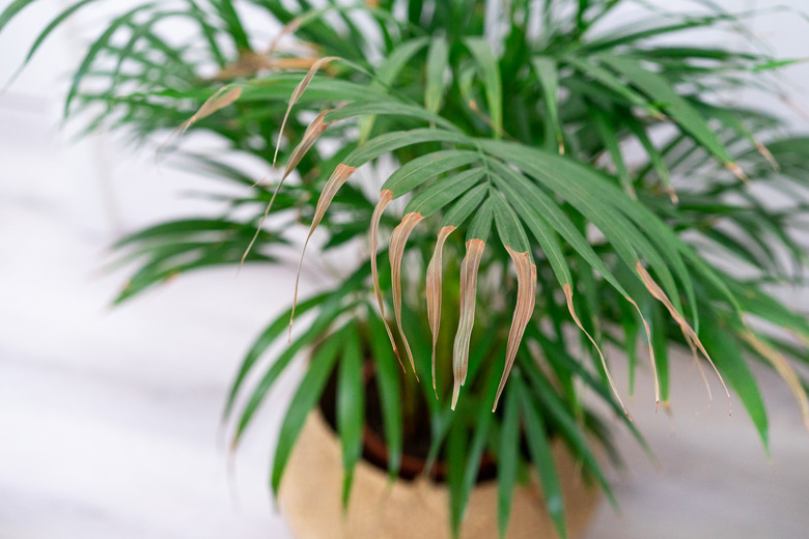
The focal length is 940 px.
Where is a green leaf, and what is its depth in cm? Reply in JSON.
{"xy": [610, 223], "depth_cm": 36.6}
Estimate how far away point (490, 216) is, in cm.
33.8
